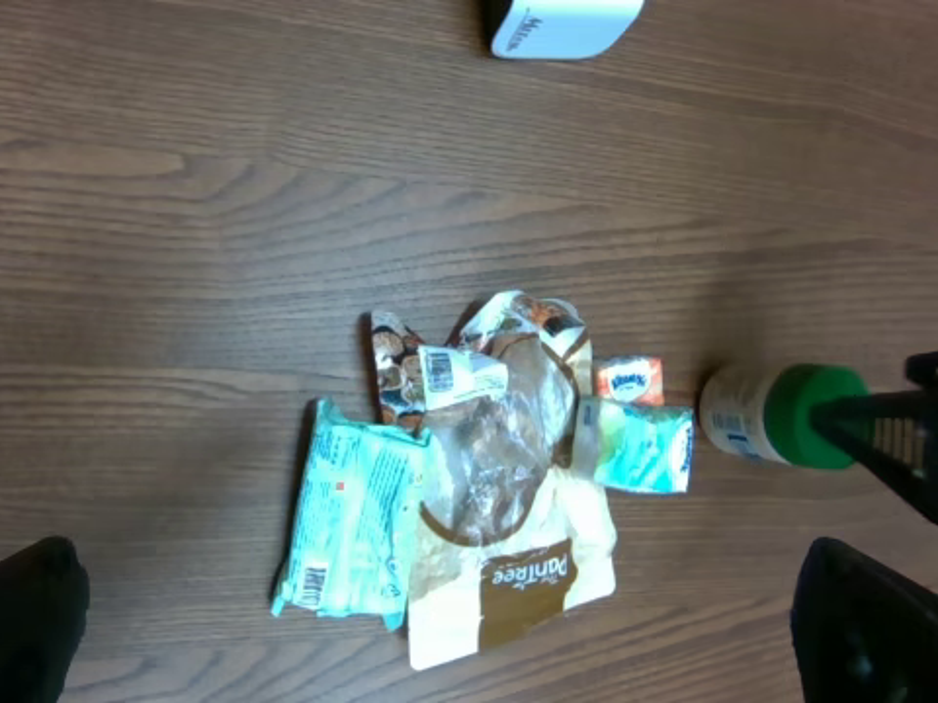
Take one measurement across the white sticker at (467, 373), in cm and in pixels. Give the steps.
True size: about 4.9 cm
Edges: (423, 378), (505, 369)
Apparent size = sqrt((505 - 423)^2 + (378 - 369)^2) = 82 px
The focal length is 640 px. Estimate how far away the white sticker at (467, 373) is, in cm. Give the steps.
Distance from the camera = focal length * true size / apparent size = 640 * 4.9 / 82 = 38.2 cm
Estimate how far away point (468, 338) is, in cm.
39.1
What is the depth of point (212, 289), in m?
0.36
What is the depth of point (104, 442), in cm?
34.8
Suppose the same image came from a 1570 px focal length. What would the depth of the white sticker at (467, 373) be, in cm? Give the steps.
Distance from the camera = focal length * true size / apparent size = 1570 * 4.9 / 82 = 93.8 cm
